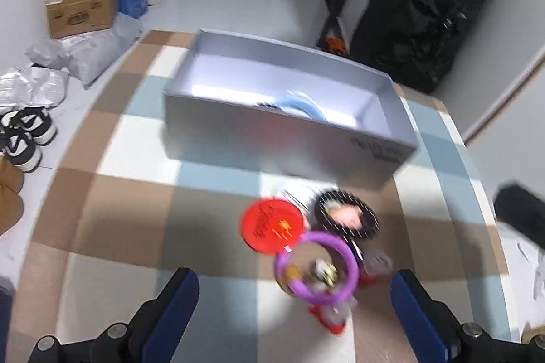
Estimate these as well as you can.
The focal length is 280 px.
The red round badge is approximately 4.3 centimeters in width.
From the viewpoint of this photo, the black bag is 41.3 centimeters away.
Of the red round badge and the grey box, the one farther from the camera is the grey box.
